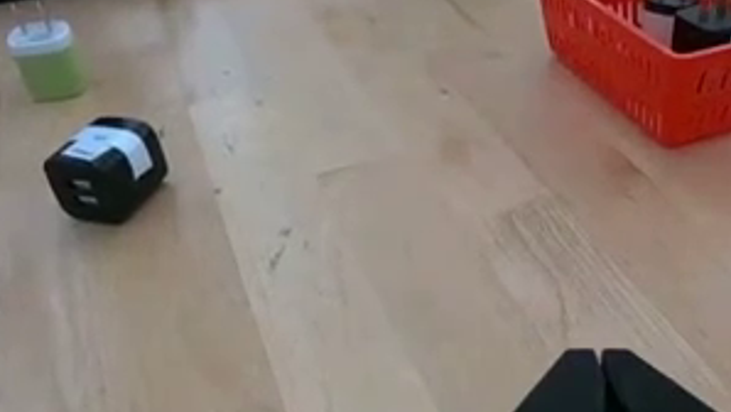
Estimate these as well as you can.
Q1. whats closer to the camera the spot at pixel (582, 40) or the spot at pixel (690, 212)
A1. The spot at pixel (690, 212)

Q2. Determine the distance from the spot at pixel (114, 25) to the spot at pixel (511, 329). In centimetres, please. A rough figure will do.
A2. Approximately 38 cm

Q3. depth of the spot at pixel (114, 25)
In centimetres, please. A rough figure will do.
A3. Approximately 57 cm

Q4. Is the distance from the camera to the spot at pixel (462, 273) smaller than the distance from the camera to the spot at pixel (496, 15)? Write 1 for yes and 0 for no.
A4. 1

